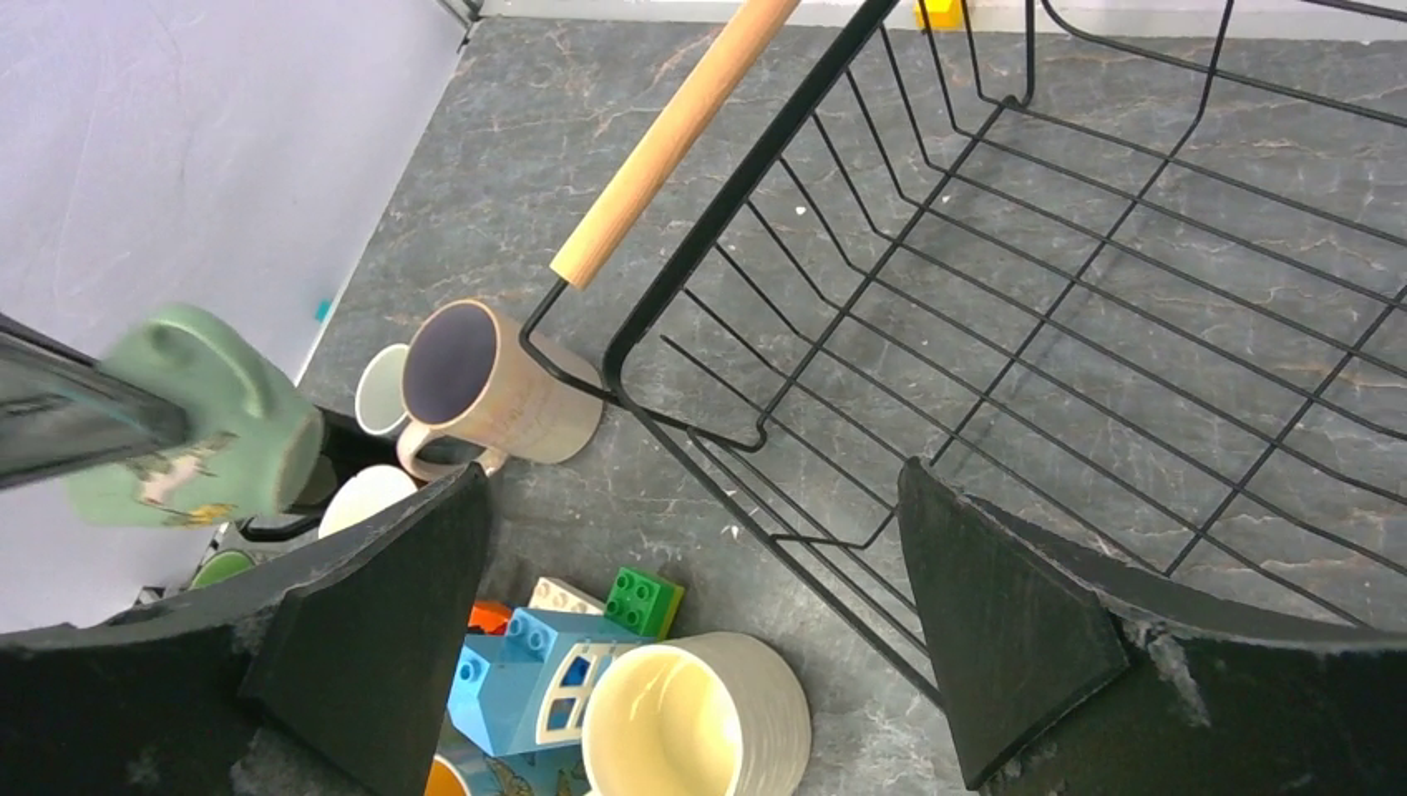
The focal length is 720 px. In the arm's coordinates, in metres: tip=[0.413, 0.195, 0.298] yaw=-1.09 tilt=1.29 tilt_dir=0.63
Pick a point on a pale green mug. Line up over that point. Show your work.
Pale green mug: pixel (231, 476)
Where the gripper would land: (933, 598)
Gap right in the picture ≈ -0.209 m
Gap up in the picture ≈ 0.030 m
Picture right, in the arm's axes = (cos(yaw), sin(yaw)) = (cos(-1.09), sin(-1.09)) = (0.462, -0.887)
Picture up, in the arm's axes = (-sin(yaw), cos(yaw)) = (0.887, 0.462)
Move = gap right × picture right + gap up × picture up = -0.209 × (0.462, -0.887) + 0.030 × (0.887, 0.462) = (-0.070, 0.199) m
New position = tip + move = (0.413, 0.195) + (-0.070, 0.199) = (0.343, 0.394) m
Length of the move = √((-0.070)² + 0.199²) = 0.211 m
Lined up to begin with (within 0.02 m)? 0.211 ≥ 0.02, so no
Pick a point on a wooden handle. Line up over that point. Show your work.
Wooden handle: pixel (745, 37)
Where the gripper would land: (933, 598)
Gap right in the picture ≈ -0.020 m
Gap up in the picture ≈ 0.213 m
Picture right, in the arm's axes = (cos(yaw), sin(yaw)) = (cos(-1.09), sin(-1.09)) = (0.462, -0.887)
Picture up, in the arm's axes = (-sin(yaw), cos(yaw)) = (0.887, 0.462)
Move = gap right × picture right + gap up × picture up = -0.020 × (0.462, -0.887) + 0.213 × (0.887, 0.462) = (0.180, 0.116) m
New position = tip + move = (0.413, 0.195) + (0.180, 0.116) = (0.593, 0.311) m
Length of the move = √(0.180² + 0.116²) = 0.214 m
Lined up to begin with (within 0.02 m)? 0.214 ≥ 0.02, so no
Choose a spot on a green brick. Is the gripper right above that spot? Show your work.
Green brick: pixel (642, 604)
Where the gripper would land: (933, 598)
Gap right in the picture ≈ -0.161 m
Gap up in the picture ≈ 0.000 m
Picture right, in the arm's axes = (cos(yaw), sin(yaw)) = (cos(-1.09), sin(-1.09)) = (0.462, -0.887)
Picture up, in the arm's axes = (-sin(yaw), cos(yaw)) = (0.887, 0.462)
Move = gap right × picture right + gap up × picture up = -0.161 × (0.462, -0.887) + 0.000 × (0.887, 0.462) = (-0.074, 0.143) m
New position = tip + move = (0.413, 0.195) + (-0.074, 0.143) = (0.339, 0.338) m
Length of the move = √((-0.074)² + 0.143²) = 0.161 m
Lined up (within 0.02 m)? 0.161 ≥ 0.02, so no
